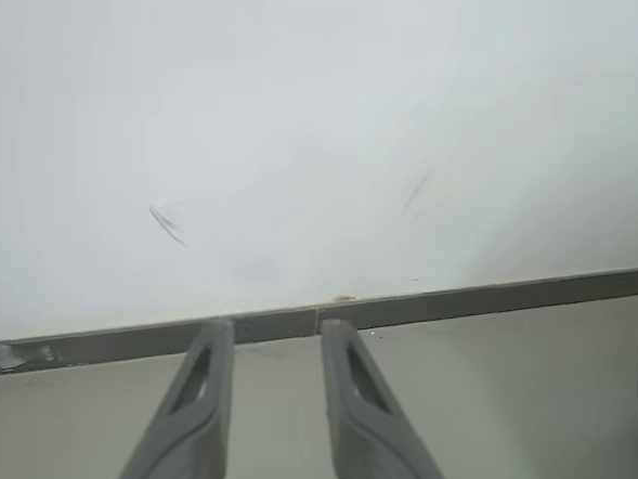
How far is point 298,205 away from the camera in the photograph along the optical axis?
0.564 m

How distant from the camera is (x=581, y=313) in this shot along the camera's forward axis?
0.720m

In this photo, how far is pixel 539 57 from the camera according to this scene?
53.6cm

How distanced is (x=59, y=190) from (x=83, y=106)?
8.8 centimetres

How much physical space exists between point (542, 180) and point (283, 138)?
0.305 metres

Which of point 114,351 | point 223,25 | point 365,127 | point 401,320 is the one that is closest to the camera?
point 223,25

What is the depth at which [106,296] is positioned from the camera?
22.48 inches

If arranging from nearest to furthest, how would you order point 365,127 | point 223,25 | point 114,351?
point 223,25 < point 365,127 < point 114,351

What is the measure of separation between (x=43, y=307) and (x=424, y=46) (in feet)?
1.554

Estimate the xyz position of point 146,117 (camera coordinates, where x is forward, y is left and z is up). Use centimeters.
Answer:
(48.0, 15.6, 11.0)

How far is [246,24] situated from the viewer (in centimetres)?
46.0

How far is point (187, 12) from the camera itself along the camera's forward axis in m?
0.444

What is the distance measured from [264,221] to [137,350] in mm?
226

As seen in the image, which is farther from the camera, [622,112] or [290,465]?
[622,112]

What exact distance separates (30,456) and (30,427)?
38 millimetres

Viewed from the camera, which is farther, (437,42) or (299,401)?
(299,401)

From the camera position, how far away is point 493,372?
0.623 metres

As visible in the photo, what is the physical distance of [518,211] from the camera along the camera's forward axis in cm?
63.7

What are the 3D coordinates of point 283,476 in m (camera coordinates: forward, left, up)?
(0.497, 0.035, -0.234)

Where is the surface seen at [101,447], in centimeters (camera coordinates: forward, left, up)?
(51.2, 22.6, -21.5)

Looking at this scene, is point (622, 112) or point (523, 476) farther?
point (622, 112)

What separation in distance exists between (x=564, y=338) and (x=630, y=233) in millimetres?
162

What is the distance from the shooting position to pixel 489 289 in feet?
2.275
